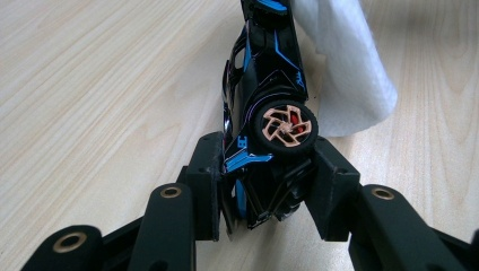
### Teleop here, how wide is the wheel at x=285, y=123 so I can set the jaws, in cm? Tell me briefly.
Edge to edge, the wheel at x=285, y=123 spans 1.9cm.

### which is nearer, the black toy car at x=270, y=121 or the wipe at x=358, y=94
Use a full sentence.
Out of the black toy car at x=270, y=121 and the wipe at x=358, y=94, closest to the camera is the black toy car.

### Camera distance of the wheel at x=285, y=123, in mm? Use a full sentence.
The camera sees the wheel at x=285, y=123 at a depth of 72mm.

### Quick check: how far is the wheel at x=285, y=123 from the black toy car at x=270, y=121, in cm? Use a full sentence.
Measured point to point, the wheel at x=285, y=123 and the black toy car at x=270, y=121 are 0.4cm apart.

